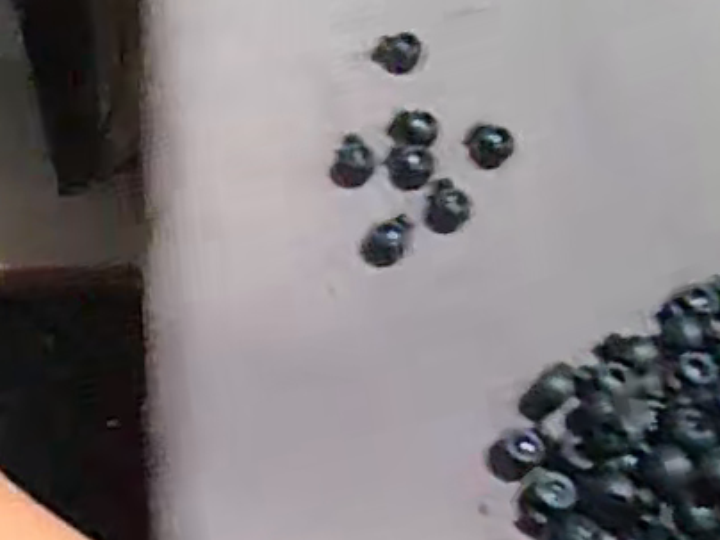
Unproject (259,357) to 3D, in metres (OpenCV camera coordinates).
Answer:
(-0.035, 0.030, 0.376)

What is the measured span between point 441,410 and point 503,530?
0.044 meters

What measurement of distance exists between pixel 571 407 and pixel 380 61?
0.169 meters

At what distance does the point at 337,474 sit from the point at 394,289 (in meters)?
0.075

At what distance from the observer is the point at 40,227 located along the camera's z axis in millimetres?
1096

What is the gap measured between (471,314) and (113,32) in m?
0.650

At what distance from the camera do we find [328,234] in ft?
1.345

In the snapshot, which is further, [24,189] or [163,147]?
[24,189]

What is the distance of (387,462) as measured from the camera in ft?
1.192

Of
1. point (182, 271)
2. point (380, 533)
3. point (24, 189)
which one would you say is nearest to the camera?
point (380, 533)

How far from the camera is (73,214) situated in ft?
3.587

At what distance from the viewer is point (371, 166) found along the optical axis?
16.59 inches

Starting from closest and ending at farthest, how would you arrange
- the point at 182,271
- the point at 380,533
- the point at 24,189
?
the point at 380,533 → the point at 182,271 → the point at 24,189

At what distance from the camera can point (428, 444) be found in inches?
14.46

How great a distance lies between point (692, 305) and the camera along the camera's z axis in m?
0.406

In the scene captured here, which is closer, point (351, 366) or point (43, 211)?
point (351, 366)

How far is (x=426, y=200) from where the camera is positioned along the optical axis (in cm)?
42.1

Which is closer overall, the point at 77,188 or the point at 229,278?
the point at 229,278

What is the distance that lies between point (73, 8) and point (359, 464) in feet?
2.210

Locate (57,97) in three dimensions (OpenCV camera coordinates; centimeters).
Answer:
(-28.0, -16.0, 99.6)

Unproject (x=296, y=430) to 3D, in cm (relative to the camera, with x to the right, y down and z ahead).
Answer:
(-2.1, 5.4, 36.5)

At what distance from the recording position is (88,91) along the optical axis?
0.996 m

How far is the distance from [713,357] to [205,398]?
17.8 centimetres
